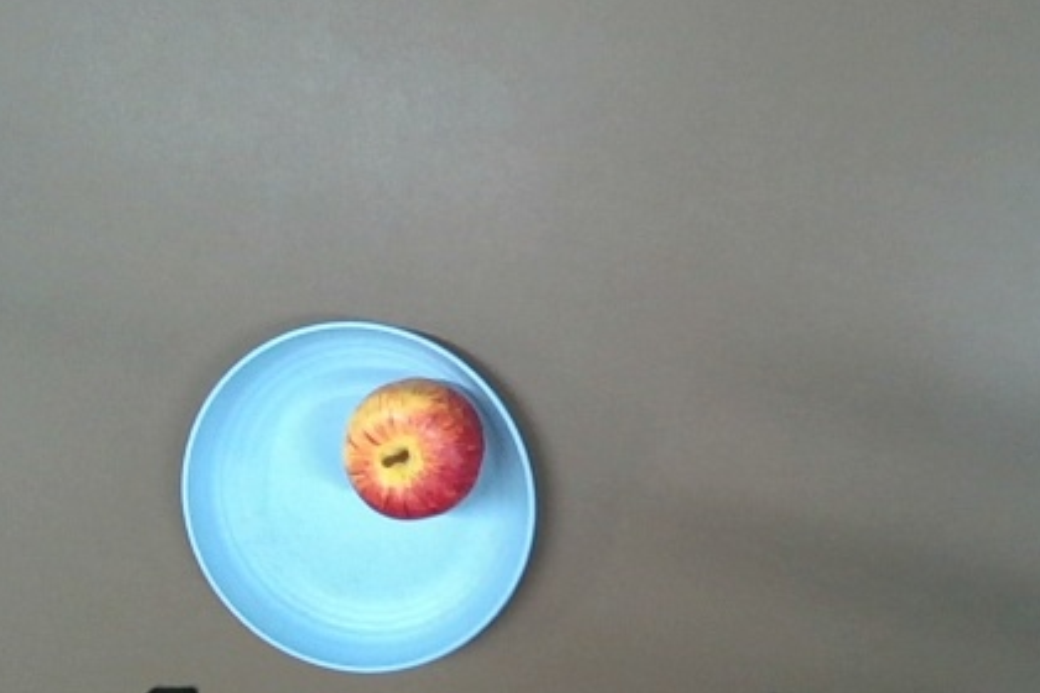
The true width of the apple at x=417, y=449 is three inches.
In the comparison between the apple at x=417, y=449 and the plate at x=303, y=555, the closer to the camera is the apple.
